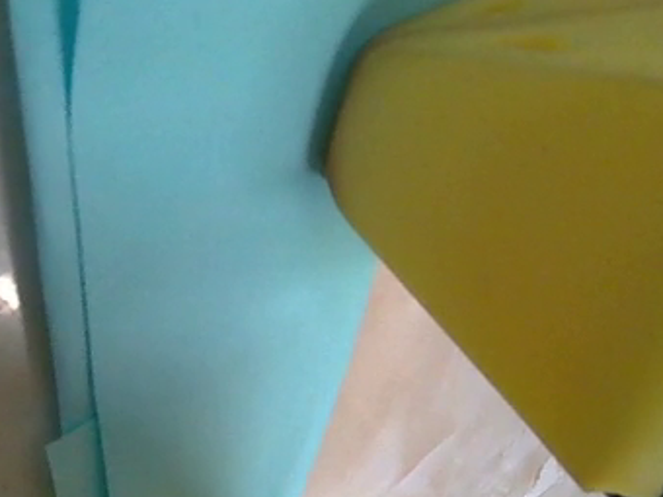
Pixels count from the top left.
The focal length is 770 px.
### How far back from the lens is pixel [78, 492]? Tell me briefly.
6.5 centimeters or so.

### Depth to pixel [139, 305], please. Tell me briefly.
It's roughly 6.3 centimeters from the lens.

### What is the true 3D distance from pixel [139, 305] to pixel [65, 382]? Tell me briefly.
0.9 centimeters or so.

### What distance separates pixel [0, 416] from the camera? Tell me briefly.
The camera is 5.7 centimeters from pixel [0, 416].

